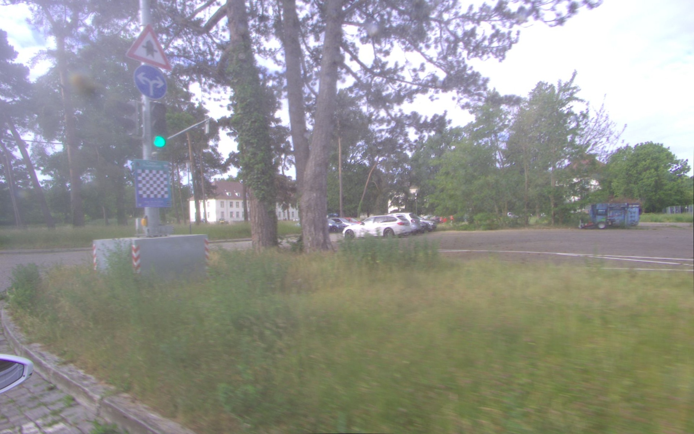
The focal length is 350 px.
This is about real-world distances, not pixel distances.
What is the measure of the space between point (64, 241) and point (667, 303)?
27345mm

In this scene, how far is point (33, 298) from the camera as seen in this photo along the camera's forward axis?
508 centimetres

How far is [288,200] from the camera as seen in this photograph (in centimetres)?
3644

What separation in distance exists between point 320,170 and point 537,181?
66.7 feet

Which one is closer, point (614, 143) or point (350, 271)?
point (350, 271)

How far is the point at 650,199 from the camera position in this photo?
6078 centimetres

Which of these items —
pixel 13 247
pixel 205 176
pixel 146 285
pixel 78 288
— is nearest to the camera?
pixel 146 285

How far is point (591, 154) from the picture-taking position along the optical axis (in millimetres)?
23031

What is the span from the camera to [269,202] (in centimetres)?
947

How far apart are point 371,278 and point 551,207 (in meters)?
24.4

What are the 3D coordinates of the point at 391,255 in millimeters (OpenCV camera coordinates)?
(906, 633, 7260)

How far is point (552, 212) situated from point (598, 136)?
604 centimetres

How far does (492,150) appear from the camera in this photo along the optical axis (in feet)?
84.8

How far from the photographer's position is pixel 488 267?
22.5 feet

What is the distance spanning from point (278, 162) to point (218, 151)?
186ft

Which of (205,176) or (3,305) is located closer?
(3,305)

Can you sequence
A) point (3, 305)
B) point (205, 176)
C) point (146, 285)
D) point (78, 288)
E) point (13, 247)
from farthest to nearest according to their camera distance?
point (205, 176) > point (13, 247) > point (3, 305) > point (78, 288) > point (146, 285)

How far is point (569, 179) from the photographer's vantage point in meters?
22.7

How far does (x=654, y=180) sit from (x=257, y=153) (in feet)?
238

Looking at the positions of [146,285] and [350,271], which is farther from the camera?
[350,271]

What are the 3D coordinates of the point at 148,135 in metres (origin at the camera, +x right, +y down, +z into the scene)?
(-3.71, -1.59, 6.63)

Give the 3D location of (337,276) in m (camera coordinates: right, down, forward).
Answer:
(-0.19, 0.93, 6.53)

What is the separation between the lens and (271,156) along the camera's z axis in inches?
373
